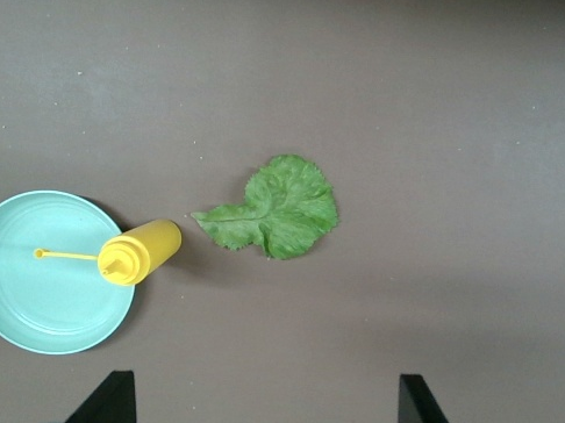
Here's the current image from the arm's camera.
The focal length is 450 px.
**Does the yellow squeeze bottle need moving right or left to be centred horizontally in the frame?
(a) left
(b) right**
b

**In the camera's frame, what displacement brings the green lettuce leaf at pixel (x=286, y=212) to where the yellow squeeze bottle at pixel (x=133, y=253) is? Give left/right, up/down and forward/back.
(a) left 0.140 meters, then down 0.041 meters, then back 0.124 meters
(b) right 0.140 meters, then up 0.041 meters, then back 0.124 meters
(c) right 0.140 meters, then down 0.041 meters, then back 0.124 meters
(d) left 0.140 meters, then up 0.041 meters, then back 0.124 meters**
a

